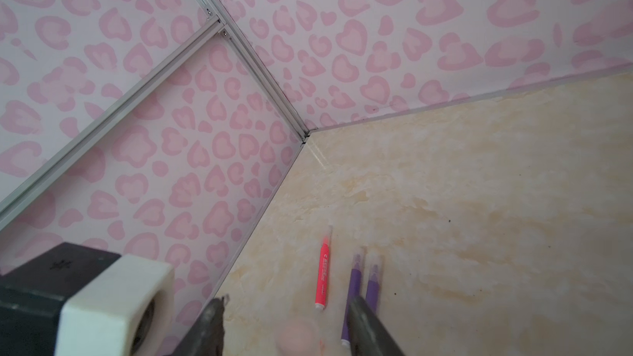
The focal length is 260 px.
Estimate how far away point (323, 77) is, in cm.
68.2
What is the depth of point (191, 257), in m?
0.647
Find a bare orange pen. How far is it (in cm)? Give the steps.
Pixel: (320, 301)
Edge pixels: (319, 309), (326, 234)
Size in the image = √((326 - 319)² + (309 - 234)²) = 75 px
Actual size ≈ 12.4 cm
Depth = focal length × actual size / size in the image = 260 × 12.4 / 75 = 43.0 cm
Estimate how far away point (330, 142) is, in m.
0.704
